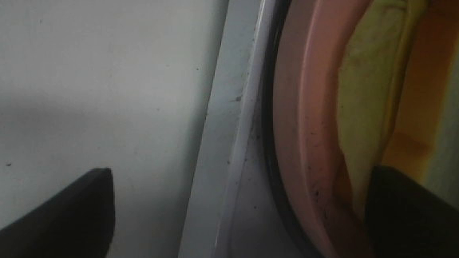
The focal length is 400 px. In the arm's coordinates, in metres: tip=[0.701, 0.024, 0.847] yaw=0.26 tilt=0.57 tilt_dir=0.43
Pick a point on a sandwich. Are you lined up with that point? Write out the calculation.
Sandwich: pixel (381, 77)
Spot straight below the gripper: (130, 108)
Gap right in the image ~ 0.099 m
Gap up in the image ~ 0.019 m
Image right, in the arm's axes = (cos(yaw), sin(yaw)) = (cos(0.26), sin(0.26)) = (0.966, 0.257)
Image up, in the arm's axes = (-sin(yaw), cos(yaw)) = (-0.257, 0.966)
Move = gap right * image right + gap up * image up = 0.099 * (0.966, 0.257) + 0.019 * (-0.257, 0.966) = (0.091, 0.044) m
Goal = tip + move = (0.701, 0.024) + (0.091, 0.044) = (0.792, 0.068) m
Distance to move = sqrt(0.091**2 + 0.044**2) = 0.101 m
Lined up (within 0.02 m)? 0.101 >= 0.02, so no
